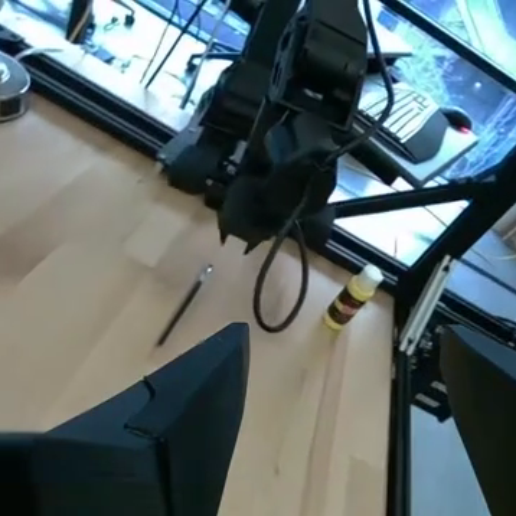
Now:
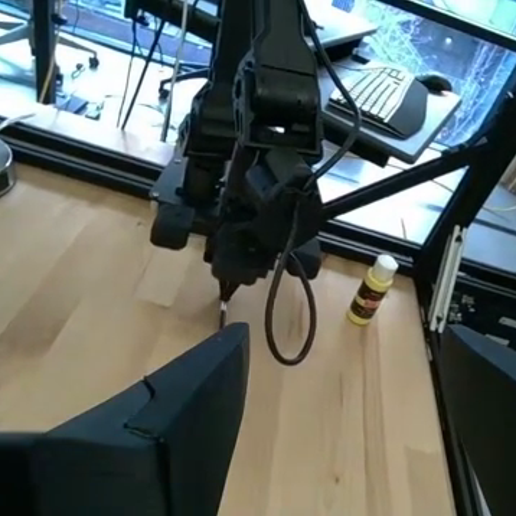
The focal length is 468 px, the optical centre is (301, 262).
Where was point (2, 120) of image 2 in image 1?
[27, 47]
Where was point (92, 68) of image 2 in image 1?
[127, 25]
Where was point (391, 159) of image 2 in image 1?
[398, 179]
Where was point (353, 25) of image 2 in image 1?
[393, 44]
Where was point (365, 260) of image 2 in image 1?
[351, 268]
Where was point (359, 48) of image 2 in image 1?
[392, 68]
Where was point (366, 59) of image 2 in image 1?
[397, 80]
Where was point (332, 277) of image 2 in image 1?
[316, 277]
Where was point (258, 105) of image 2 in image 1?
moved
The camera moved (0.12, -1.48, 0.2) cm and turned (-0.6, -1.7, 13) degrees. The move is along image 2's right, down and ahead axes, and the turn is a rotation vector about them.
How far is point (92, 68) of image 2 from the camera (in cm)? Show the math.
Match in image 1: (127, 25)
Lens distortion: small
Corrected for the turn = (127, 25) rotated by (0.6, 1.7, -13) degrees = (93, 65)
Parallax in y = 65 - 68 = -3 px, too small to triangulate
Depth ≈ 287.8 cm
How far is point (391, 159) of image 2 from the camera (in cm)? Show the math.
Match in image 1: (398, 179)
Lens distortion: small
Corrected for the turn = (398, 179) rotated by (0.6, 1.7, -13) degrees = (391, 152)
Parallax in y = 152 - 159 = -7 px, too small to triangulate
Depth ≈ 97.2 cm
